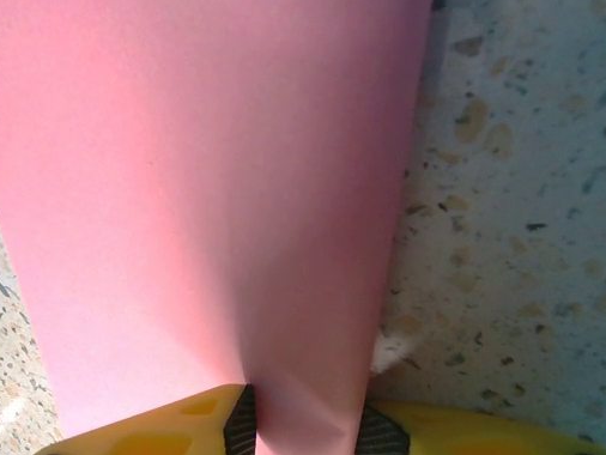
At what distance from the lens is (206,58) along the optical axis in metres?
0.066

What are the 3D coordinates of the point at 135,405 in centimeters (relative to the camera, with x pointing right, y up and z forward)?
(-4.3, -4.6, 12.1)

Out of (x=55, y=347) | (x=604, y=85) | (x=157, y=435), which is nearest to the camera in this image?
(x=604, y=85)

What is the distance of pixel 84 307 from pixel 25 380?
0.056 metres

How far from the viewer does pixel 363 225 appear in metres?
0.067

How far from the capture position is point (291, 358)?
8.4 cm

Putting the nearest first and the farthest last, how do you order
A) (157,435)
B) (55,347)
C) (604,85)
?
(604,85) < (157,435) < (55,347)

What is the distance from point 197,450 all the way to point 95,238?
5.0 centimetres

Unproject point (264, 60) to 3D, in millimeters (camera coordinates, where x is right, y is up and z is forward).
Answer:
(-5, 22, 62)

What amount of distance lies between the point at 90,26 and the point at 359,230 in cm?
5.1

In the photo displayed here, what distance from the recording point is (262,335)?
8.5 centimetres

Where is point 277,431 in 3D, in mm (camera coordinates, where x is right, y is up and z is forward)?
(-5, -43, 99)

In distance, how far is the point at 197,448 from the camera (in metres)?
0.065

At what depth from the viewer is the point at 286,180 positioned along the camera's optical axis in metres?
0.069

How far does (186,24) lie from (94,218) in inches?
1.79

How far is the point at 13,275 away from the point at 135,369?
0.129 ft

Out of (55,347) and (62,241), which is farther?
(55,347)

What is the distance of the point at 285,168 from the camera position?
0.223 feet

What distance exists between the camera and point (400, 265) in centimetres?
7.0

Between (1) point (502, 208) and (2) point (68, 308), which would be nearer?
(1) point (502, 208)

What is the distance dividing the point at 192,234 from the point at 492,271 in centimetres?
4.9

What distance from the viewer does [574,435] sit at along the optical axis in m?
0.071

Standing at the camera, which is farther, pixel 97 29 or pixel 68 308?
pixel 68 308
